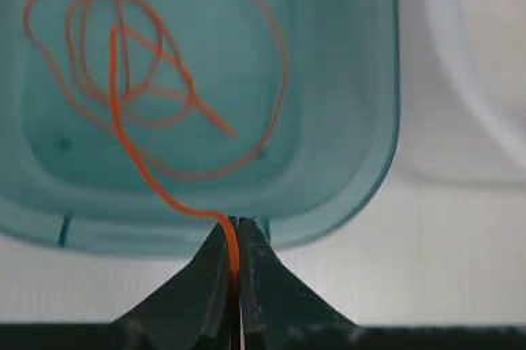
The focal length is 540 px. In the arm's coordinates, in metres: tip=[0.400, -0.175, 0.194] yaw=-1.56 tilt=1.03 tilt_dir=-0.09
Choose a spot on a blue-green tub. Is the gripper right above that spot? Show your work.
Blue-green tub: at (383, 105)
Where the gripper would land: (188, 236)
Error right in the image ≈ 0.102 m
Error up in the image ≈ 0.072 m
Image right, in the arm's axes = (cos(yaw), sin(yaw)) = (cos(-1.56), sin(-1.56)) = (0.011, -1.000)
Image up, in the arm's axes = (-sin(yaw), cos(yaw)) = (1.000, 0.011)
Move = error right × image right + error up × image up = 0.102 × (0.011, -1.000) + 0.072 × (1.000, 0.011) = (0.073, -0.101) m
New position = tip + move = (0.400, -0.175) + (0.073, -0.101) = (0.473, -0.276) m
Length of the move = √(0.073² + (-0.101)²) = 0.125 m
Lined up (within 0.02 m)? 0.125 ≥ 0.02, so no
